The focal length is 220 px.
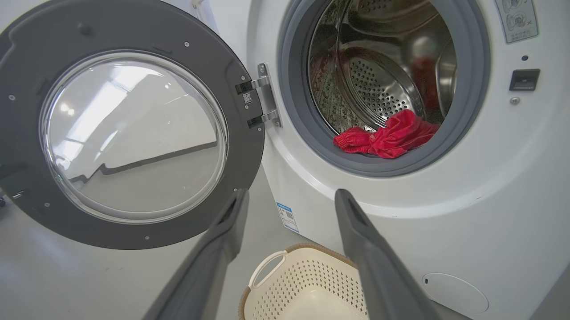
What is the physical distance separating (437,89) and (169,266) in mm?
950

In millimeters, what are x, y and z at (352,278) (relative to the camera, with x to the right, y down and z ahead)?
(133, 228, 418)

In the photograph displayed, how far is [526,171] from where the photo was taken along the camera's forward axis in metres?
0.227

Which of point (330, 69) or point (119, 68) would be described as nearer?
point (119, 68)

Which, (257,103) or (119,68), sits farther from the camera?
(257,103)

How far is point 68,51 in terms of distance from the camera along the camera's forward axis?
291 mm

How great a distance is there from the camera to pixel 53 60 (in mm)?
286

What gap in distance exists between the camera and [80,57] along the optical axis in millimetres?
299

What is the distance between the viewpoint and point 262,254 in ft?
2.169

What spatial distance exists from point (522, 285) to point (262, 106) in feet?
1.722

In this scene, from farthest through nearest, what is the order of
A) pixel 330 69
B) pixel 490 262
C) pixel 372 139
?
pixel 330 69
pixel 372 139
pixel 490 262

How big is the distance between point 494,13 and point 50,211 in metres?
0.637

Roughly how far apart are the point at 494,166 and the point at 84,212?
23.82 inches

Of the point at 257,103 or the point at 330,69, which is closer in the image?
the point at 257,103

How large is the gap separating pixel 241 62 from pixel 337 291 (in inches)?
20.73

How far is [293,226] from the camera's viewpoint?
669 mm

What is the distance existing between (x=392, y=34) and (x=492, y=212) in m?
0.468

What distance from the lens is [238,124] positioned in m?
0.439

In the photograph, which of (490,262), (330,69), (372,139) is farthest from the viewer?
(330,69)

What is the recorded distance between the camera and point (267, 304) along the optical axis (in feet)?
1.467

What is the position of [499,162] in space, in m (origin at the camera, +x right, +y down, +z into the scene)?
(0.263, 0.003, 0.253)

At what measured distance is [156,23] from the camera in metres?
0.328

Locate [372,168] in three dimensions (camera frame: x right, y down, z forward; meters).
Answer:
(0.160, 0.015, 0.392)
